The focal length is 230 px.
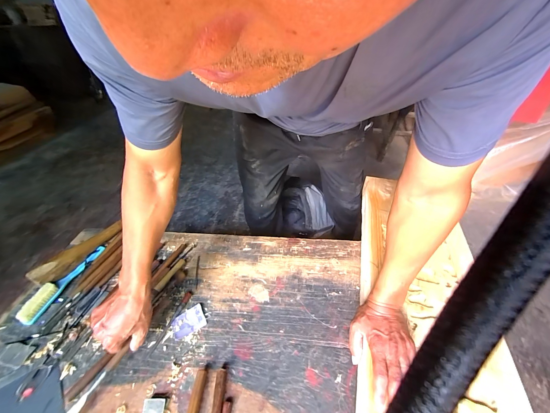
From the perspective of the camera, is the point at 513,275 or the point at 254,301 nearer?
the point at 254,301

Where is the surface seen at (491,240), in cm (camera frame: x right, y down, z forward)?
(125.1, 19.6, 133.9)

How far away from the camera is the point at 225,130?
8.099 ft

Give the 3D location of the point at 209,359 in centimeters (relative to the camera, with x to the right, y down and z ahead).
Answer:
(-13.7, 32.1, 48.6)

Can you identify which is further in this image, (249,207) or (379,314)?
(249,207)

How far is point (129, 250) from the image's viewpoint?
0.428 metres

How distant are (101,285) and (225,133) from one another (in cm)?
209.4

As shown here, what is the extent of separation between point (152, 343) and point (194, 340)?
0.307ft

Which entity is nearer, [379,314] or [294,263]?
[379,314]

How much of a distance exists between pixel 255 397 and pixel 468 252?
60.1cm

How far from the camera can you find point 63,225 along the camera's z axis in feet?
5.492

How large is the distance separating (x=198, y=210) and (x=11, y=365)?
1164mm

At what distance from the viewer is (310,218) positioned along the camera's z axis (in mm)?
1066

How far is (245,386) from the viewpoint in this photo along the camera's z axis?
0.451 meters

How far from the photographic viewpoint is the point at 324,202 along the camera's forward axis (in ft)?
3.594

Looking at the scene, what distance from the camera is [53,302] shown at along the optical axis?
0.589 metres

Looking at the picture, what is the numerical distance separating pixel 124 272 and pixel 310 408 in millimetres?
424

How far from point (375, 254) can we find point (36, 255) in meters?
1.889

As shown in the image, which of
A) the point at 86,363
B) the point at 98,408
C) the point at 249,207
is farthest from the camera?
the point at 249,207

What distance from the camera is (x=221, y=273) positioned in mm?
638

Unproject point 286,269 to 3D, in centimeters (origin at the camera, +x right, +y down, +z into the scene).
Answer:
(3.3, 17.4, 64.3)

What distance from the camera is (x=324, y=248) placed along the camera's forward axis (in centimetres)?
69.5

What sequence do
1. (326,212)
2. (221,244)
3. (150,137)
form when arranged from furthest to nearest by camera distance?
(326,212) → (221,244) → (150,137)
